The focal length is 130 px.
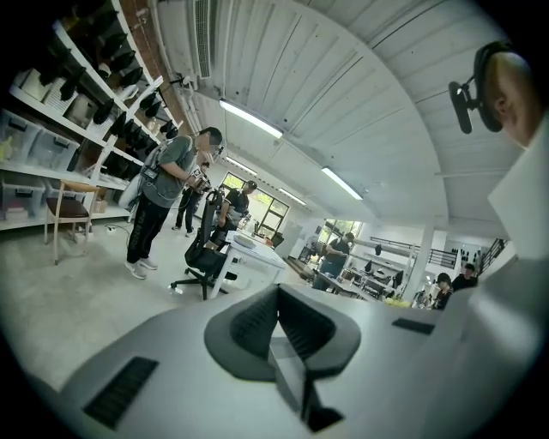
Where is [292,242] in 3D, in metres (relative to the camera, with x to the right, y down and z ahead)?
(0.761, 0.907, 4.976)

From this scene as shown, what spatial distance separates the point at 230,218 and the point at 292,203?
3.350m

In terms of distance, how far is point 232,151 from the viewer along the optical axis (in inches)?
146.94

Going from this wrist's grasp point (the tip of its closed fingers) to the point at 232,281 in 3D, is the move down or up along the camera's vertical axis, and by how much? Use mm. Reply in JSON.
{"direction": "down", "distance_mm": 949}

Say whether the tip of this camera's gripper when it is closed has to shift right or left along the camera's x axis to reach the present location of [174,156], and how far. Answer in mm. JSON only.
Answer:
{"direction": "left", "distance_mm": 808}

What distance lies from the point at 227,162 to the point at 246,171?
0.866 metres

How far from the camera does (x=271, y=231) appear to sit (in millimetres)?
4944

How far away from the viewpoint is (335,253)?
2492 mm

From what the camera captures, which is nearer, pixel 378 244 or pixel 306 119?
pixel 306 119

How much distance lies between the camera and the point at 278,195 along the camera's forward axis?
4882 millimetres

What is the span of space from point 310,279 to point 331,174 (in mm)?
3228

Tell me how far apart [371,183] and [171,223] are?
15.869ft

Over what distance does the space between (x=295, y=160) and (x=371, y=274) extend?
3.313 meters

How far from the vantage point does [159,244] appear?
1.614 m

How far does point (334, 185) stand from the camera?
3281 mm

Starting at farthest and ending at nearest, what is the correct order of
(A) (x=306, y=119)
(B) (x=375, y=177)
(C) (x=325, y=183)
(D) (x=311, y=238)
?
(D) (x=311, y=238), (C) (x=325, y=183), (B) (x=375, y=177), (A) (x=306, y=119)

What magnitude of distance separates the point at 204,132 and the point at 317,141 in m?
1.996

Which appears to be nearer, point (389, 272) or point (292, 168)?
point (389, 272)

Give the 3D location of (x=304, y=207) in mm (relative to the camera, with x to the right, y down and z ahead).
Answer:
(1279, -461, 5150)

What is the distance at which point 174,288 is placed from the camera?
1062mm

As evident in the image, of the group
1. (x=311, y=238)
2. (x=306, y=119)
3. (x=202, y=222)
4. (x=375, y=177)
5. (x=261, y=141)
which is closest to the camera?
(x=202, y=222)

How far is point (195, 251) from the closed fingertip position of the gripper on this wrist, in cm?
125.0

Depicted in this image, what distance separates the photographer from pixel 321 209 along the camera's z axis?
4.705 metres

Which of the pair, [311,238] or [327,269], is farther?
[311,238]

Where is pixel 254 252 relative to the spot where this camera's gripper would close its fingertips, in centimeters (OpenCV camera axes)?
(-18.0, 24.7, 101.9)

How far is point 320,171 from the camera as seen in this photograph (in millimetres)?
3036

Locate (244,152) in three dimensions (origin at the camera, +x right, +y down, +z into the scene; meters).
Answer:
(-0.914, -2.147, 3.795)
